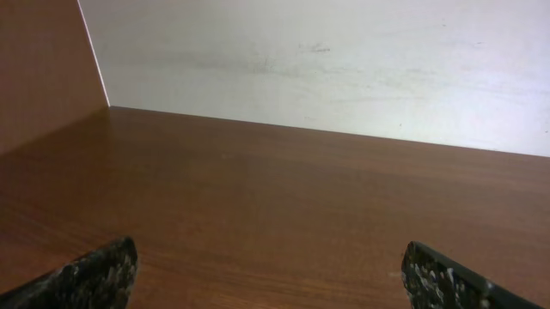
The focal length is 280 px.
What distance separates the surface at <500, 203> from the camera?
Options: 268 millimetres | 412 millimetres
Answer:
412 millimetres
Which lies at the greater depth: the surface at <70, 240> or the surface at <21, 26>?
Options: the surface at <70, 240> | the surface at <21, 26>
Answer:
the surface at <21, 26>
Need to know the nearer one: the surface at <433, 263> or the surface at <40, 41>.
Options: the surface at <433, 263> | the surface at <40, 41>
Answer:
the surface at <433, 263>
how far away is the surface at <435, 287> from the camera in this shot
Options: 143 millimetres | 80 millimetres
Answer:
80 millimetres
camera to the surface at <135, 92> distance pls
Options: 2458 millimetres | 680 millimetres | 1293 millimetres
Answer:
680 millimetres
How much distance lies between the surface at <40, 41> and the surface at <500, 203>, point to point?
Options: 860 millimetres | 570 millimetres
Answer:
860 millimetres
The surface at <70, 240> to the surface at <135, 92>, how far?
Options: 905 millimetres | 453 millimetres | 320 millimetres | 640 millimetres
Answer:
453 millimetres
